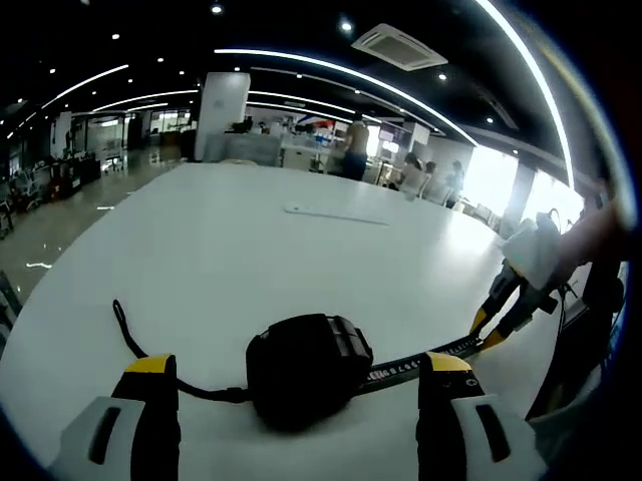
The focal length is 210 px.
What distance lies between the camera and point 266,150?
1.07 m

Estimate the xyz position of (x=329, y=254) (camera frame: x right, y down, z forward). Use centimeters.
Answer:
(3.4, 0.1, 36.2)

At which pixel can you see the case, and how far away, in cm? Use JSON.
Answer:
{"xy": [305, 365], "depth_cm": 10.4}

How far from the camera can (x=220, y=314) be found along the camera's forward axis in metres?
0.21

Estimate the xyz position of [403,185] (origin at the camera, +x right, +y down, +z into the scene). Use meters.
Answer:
(1.335, -0.958, 2.694)

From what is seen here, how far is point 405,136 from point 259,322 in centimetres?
393.6

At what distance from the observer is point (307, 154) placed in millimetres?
2891

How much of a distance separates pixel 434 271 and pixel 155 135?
248.86 inches

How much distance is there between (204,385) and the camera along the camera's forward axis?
0.446 feet

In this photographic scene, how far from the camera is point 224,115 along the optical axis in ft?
13.66

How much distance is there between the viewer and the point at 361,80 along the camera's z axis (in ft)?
11.38

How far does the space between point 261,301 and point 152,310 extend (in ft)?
0.42

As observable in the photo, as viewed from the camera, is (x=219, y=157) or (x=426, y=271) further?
(x=219, y=157)

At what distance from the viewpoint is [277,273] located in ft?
0.95

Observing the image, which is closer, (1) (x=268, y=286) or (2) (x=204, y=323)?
(2) (x=204, y=323)

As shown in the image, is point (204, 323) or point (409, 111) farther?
point (409, 111)

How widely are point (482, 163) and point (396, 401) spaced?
600.5cm

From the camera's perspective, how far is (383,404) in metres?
0.15
